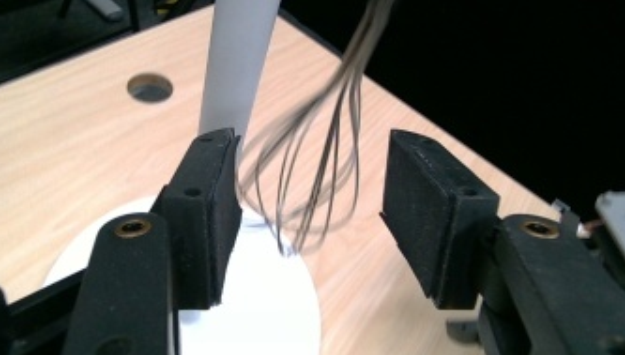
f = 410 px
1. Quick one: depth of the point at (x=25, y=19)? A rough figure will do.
128 cm.
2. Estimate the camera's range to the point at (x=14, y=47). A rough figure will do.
120 cm.
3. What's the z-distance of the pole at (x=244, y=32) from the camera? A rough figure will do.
12 cm.
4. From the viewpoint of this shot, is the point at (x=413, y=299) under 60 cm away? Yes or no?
Yes.
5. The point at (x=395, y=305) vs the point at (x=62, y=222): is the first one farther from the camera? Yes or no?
Yes.
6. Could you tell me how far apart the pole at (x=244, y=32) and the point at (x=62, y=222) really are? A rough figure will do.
29 cm.
